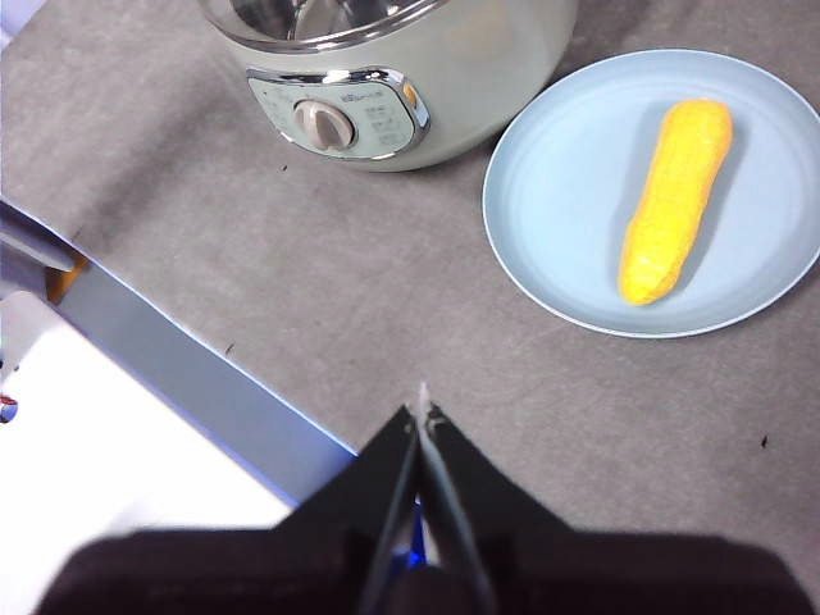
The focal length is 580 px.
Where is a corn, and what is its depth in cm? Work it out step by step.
Pixel: (696, 128)
Endpoints: (639, 304), (707, 100)
Size in the image = sqrt((707 - 639)^2 + (304 - 100)^2) = 215 px
Physical size ≈ 12.8 cm
Distance = focal length * physical size / size in the image = 580 * 12.8 / 215 = 34.5 cm
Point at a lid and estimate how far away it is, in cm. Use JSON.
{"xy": [286, 26], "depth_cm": 41.4}
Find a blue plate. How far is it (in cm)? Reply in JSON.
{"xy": [568, 169], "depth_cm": 39.3}
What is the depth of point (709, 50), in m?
0.399
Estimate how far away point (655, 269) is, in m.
0.321
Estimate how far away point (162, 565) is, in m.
0.053
